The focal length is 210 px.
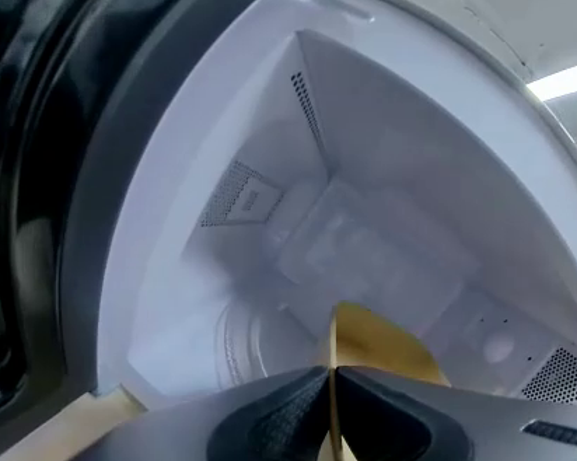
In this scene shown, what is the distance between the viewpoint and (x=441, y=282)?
0.26 metres

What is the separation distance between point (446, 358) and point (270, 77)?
33.2 centimetres

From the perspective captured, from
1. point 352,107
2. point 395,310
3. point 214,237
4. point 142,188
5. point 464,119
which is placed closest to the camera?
point 464,119

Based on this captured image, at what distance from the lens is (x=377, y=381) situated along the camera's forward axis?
0.232ft

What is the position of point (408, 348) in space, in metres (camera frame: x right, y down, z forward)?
(0.102, 0.101, 0.145)

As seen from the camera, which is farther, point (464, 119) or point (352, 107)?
point (352, 107)

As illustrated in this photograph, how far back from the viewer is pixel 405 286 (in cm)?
28.1

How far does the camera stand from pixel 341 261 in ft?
1.02

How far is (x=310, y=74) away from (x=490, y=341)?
0.976 feet

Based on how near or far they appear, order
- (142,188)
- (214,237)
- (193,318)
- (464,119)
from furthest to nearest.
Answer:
1. (214,237)
2. (193,318)
3. (142,188)
4. (464,119)

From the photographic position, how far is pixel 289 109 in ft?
0.33

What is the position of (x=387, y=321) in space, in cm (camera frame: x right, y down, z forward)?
(8.3, 7.7, 15.5)

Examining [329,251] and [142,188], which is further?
[329,251]

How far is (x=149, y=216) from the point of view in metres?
0.08

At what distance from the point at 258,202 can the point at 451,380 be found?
1.009ft

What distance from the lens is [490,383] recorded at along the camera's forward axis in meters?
0.12

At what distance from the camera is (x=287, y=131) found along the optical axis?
0.12 m

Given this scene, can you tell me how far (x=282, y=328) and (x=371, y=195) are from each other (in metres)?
0.21

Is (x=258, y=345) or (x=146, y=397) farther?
(x=258, y=345)

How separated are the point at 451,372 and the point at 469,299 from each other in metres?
0.12

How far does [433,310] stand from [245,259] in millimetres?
293

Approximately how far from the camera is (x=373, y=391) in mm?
65

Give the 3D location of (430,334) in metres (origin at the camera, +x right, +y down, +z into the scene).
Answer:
(0.220, 0.159, 0.256)
